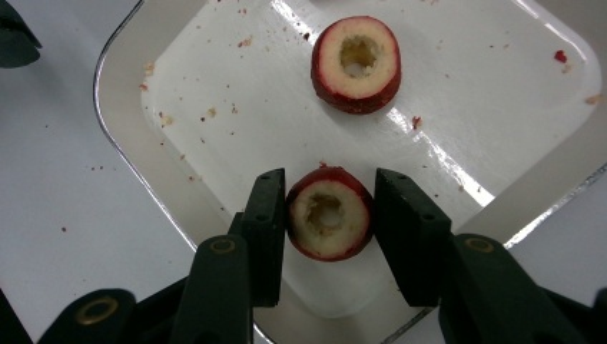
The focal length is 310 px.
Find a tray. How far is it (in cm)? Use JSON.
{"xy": [214, 113], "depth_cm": 12.9}
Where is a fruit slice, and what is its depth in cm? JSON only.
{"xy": [355, 73], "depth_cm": 10.2}
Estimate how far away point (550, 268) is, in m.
0.10
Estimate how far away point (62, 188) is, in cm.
15.0
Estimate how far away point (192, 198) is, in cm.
13.0
